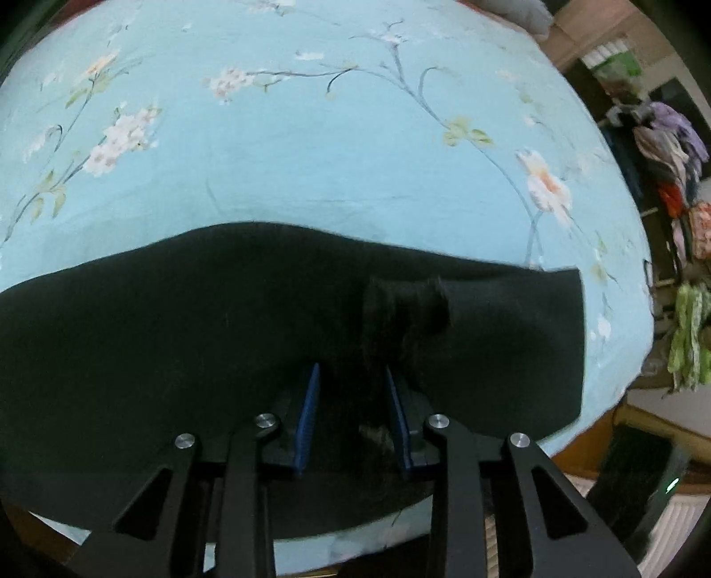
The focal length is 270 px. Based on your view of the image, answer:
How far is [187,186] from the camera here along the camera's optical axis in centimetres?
13.4

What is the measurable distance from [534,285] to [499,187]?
0.109m

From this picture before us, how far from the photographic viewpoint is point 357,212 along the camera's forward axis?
6.42 inches

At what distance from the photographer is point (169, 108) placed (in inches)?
5.32

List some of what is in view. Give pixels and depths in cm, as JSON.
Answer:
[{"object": "light blue floral bedsheet", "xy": [311, 147], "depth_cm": 16.1}]

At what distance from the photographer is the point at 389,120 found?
0.609 ft

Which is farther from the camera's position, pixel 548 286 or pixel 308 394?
pixel 548 286

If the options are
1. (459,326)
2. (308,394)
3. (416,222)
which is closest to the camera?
(308,394)

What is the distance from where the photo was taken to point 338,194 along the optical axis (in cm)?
16.1

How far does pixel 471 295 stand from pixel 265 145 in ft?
0.508

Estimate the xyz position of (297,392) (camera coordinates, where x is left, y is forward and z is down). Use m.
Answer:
(0.020, 0.098, 0.035)

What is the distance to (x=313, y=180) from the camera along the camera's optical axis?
158 mm

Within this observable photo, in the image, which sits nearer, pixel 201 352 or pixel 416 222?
pixel 201 352

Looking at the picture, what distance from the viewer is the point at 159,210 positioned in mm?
127

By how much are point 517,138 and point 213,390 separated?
384 millimetres

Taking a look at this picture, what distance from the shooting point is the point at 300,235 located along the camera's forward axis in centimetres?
13.6

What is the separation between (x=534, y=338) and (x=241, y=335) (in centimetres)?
16.8

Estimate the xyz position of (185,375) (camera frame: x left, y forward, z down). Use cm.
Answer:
(7.7, 10.8, 3.6)
